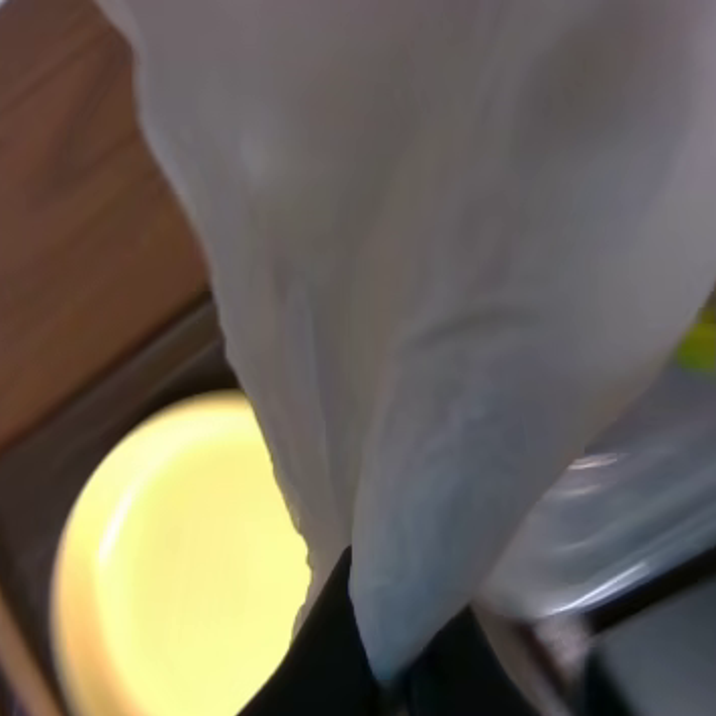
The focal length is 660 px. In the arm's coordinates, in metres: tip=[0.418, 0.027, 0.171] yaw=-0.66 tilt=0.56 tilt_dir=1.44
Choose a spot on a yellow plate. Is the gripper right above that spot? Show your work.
Yellow plate: at (181, 573)
Where the gripper would land: (517, 469)
Offset right in the image ≈ -0.154 m
Offset up in the image ≈ -0.055 m
Image right, in the arm's axes = (cos(yaw), sin(yaw)) = (cos(-0.66), sin(-0.66)) = (0.790, -0.613)
Image up, in the arm's axes = (-sin(yaw), cos(yaw)) = (0.613, 0.790)
Move = offset right × image right + offset up × image up = -0.154 × (0.790, -0.613) + (-0.055) × (0.613, 0.790) = (-0.155, 0.051) m
Goal = tip + move = (0.418, 0.027) + (-0.155, 0.051) = (0.263, 0.078) m
Distance to move = √((-0.155)² + 0.051²) = 0.163 m
Lined up (within 0.02 m)? 0.163 ≥ 0.02, so no
